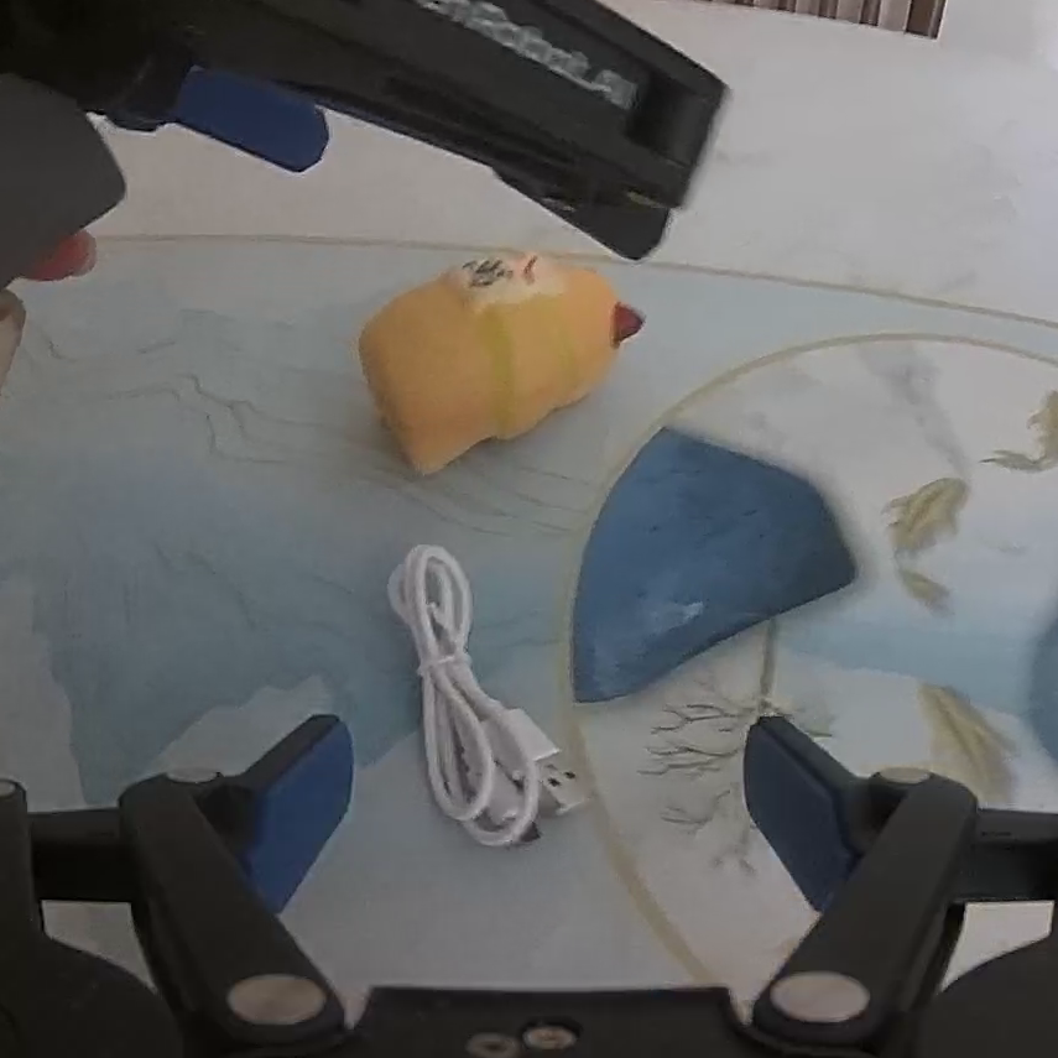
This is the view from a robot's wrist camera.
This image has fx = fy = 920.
**Question:** What's the real length of the small yellow toy at <479, 352>, longest dimension (cm)? Digits only.
**Answer:** 7.4

**Question:** How much distance separates the camera from the small yellow toy at <479, 352> (cm)? Digits only.
**Answer:** 23.6

**Question:** Give me the width of the small yellow toy at <479, 352>, please. In cm, please. Digits only.
**Answer:** 4.8

